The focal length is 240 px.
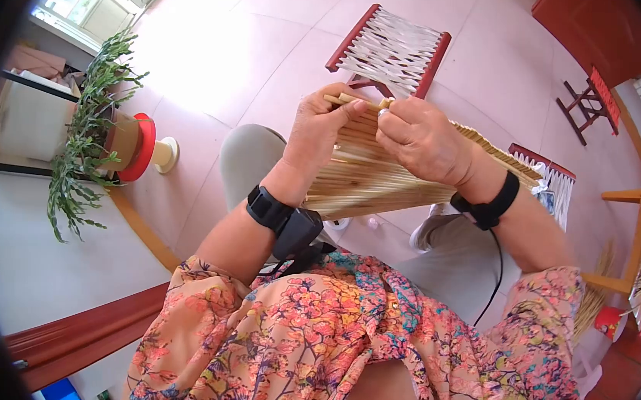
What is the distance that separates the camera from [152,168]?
3.050 ft

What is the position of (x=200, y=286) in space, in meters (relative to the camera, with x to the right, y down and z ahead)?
(-0.135, 0.096, 0.226)

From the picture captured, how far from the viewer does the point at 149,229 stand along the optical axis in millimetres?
911

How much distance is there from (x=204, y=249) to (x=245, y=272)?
60 millimetres

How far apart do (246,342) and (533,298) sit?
11.70 inches

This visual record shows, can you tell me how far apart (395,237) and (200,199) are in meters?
0.816

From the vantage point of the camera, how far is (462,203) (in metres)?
0.272

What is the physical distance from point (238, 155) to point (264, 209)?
19.0 centimetres

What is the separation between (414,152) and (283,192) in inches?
5.78

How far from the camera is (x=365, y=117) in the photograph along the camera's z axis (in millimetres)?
261

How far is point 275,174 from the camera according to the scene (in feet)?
0.878

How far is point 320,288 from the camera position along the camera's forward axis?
228mm

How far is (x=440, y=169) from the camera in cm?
22.2

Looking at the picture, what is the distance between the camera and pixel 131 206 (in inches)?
37.51

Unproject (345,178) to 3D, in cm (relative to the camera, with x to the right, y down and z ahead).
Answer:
(4.3, -3.8, 40.6)

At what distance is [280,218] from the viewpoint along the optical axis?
0.269 meters

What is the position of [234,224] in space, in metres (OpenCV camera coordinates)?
(-0.104, 0.029, 0.269)
